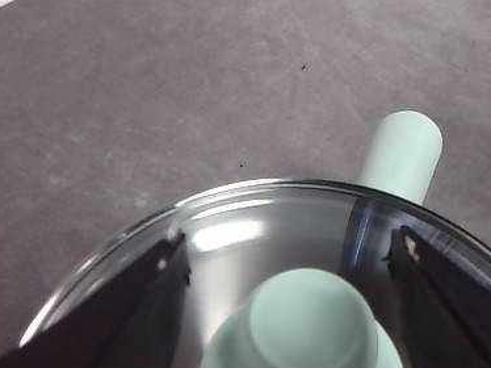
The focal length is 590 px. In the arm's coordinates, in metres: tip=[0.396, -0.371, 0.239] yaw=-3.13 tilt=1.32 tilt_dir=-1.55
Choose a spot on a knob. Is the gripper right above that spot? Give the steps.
Knob: at (299, 347)
Where the gripper would land: (298, 300)
Error right in the picture ≈ 0.001 m
Error up in the picture ≈ -0.009 m
Picture right, in the arm's axes = (cos(yaw), sin(yaw)) = (cos(-3.13), sin(-3.13)) = (-1.000, -0.012)
Picture up, in the arm's axes = (-sin(yaw), cos(yaw)) = (0.012, -1.000)
Move = error right * picture right + error up * picture up = 0.001 * (-1.000, -0.012) + (-0.009) * (0.012, -1.000) = (-0.001, 0.009) m
Goal = tip + move = (0.396, -0.371) + (-0.001, 0.009) = (0.395, -0.362) m
Length of the move = sqrt((-0.001)^2 + 0.009^2) = 0.009 m
Lined up (within 0.02 m)? 0.009 < 0.02, so yes
